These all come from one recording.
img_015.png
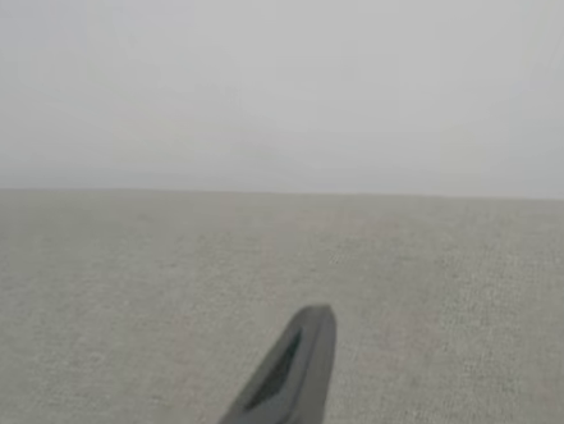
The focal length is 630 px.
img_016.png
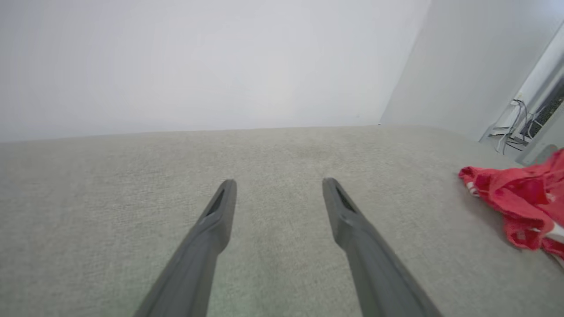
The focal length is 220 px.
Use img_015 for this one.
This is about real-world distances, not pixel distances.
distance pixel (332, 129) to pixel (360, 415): 41.5 centimetres
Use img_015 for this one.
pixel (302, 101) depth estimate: 65.5 centimetres
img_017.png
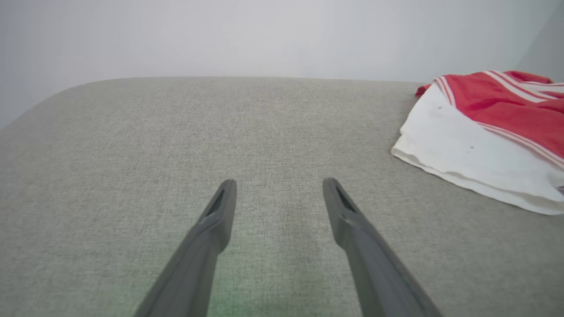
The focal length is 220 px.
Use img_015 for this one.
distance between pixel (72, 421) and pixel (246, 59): 41.6 centimetres
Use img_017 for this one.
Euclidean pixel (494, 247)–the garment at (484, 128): 13.9 centimetres
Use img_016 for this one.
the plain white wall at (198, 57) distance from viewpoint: 41.1 centimetres
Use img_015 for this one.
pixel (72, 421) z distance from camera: 32.5 centimetres
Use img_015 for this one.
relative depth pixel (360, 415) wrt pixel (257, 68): -36.7 centimetres
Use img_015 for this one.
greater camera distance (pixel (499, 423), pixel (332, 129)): pixel (332, 129)
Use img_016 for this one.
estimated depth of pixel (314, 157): 28.1 centimetres
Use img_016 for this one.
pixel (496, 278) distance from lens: 17.5 centimetres
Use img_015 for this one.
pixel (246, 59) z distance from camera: 65.2 centimetres
